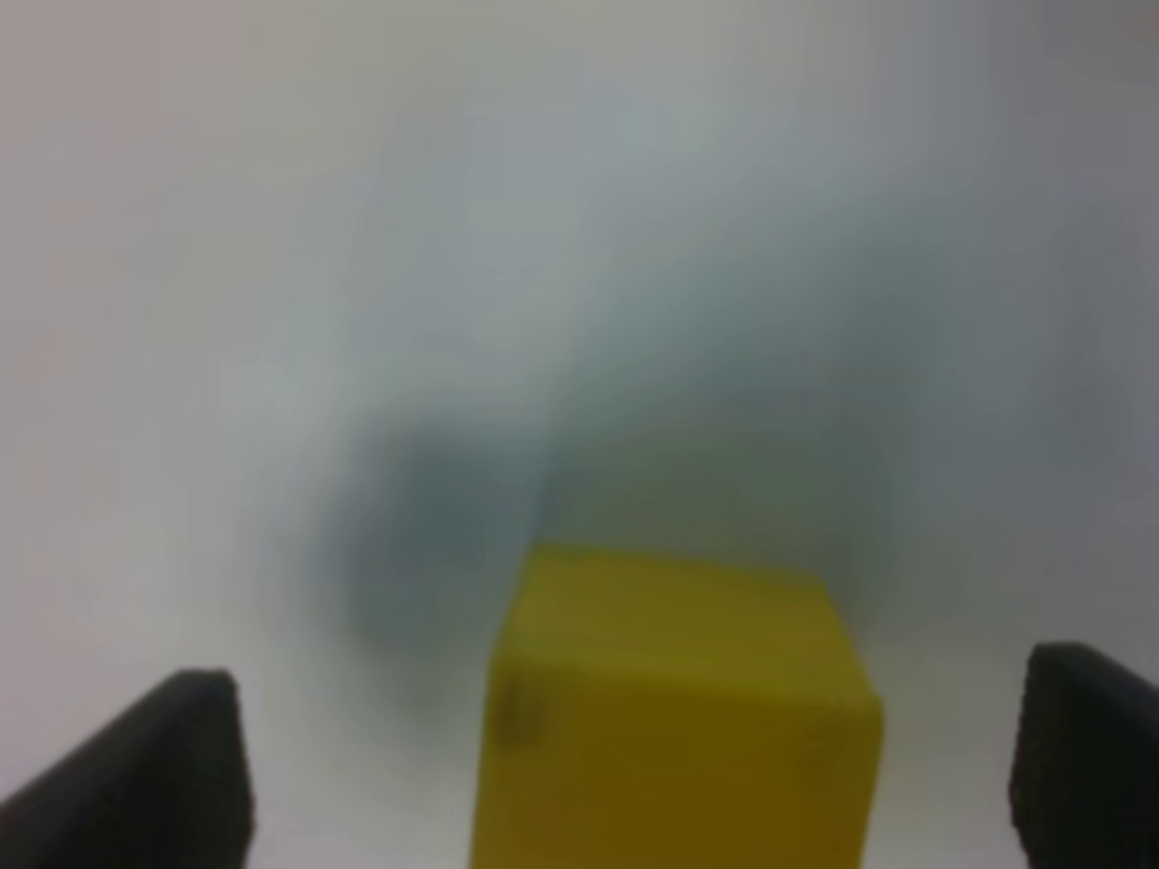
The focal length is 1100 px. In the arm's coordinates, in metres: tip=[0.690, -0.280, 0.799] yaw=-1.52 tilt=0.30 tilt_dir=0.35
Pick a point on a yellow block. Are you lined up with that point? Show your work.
Yellow block: at (685, 710)
Going straight down, the gripper lands at: (606, 710)
Error right in the image ≈ 0.008 m
Error up in the image ≈ 0.003 m
Image right, in the arm's axes = (cos(yaw), sin(yaw)) = (cos(-1.52), sin(-1.52)) = (0.051, -0.999)
Image up, in the arm's axes = (-sin(yaw), cos(yaw)) = (0.999, 0.051)
Move = error right × image right + error up × image up = 0.008 × (0.051, -0.999) + 0.003 × (0.999, 0.051) = (0.003, -0.008) m
Goal = tip + move = (0.690, -0.280) + (0.003, -0.008) = (0.693, -0.288) m
Distance to move = √(0.003² + (-0.008)²) = 0.009 m
Lined up (within 0.02 m)? 0.009 < 0.02, so yes
